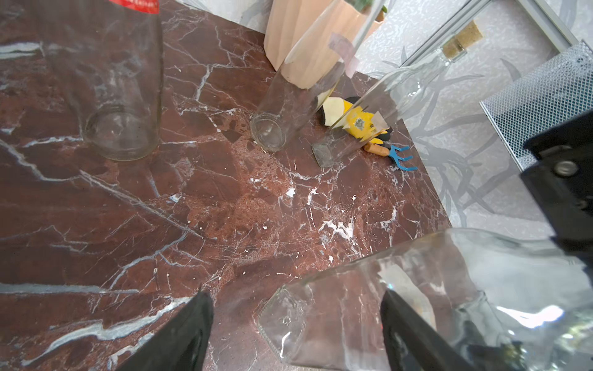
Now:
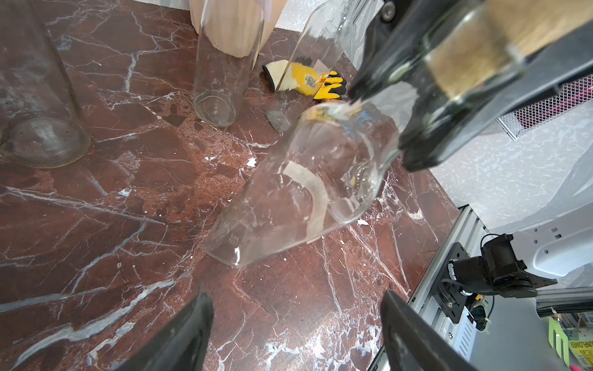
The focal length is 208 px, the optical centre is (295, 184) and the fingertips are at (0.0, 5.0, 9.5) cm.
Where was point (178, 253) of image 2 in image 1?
[209, 271]
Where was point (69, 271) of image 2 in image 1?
[112, 266]
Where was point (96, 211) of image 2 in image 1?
[147, 211]
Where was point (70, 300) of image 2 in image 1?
[107, 295]
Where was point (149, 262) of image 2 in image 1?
[181, 274]
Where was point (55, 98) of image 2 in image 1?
[138, 95]
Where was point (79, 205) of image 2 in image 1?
[134, 202]
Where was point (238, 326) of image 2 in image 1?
[249, 363]
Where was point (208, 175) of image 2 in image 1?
[250, 197]
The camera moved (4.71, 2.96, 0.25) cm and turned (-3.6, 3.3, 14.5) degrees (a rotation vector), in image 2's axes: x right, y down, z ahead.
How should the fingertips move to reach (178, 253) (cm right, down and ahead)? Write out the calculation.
In image 1: (209, 271)
Lens distortion: small
With the camera's turn undone = (209, 271) rotated by (3.6, -3.3, -14.5) degrees = (220, 278)
Shift in x = 220 - 178 = 42 px
Pixels from centre = 220 - 295 = -75 px
Depth = (focal length * move right - pixels from centre * move ahead) / shift = (208 * 4.71 - (-75) * 0.25) / 42 = (979.68 - (-18.75)) / 42 = 998.43 / 42 = 23.8 cm
Right of the camera: about -13.4 cm
Down from the camera: about 7.4 cm
Offset = (right, down, depth) - fingertips = (-13.4, 7.4, 23.8) - (0.0, 5.0, 9.5) = (-13.4, 2.4, 14.3) cm
Would closing now pinch that exact spot? no
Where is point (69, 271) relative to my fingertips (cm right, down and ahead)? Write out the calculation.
In image 1: (112, 266)
Lens distortion: small
With the camera's turn undone = (112, 266) rotated by (3.6, -3.3, -14.5) degrees = (122, 300)
Shift in x = 122 - 69 = 53 px
Pixels from centre = 122 - 295 = -173 px
Depth = (focal length * move right - pixels from centre * move ahead) / shift = (208 * 4.71 - (-173) * 0.25) / 53 = (979.68 - (-43.25)) / 53 = 1022.93 / 53 = 19.3 cm
Right of the camera: about -21.0 cm
Down from the camera: about 7.5 cm
Offset = (right, down, depth) - fingertips = (-21.0, 7.5, 19.3) - (0.0, 5.0, 9.5) = (-21.0, 2.5, 9.8) cm
Would closing now pinch that exact spot? no
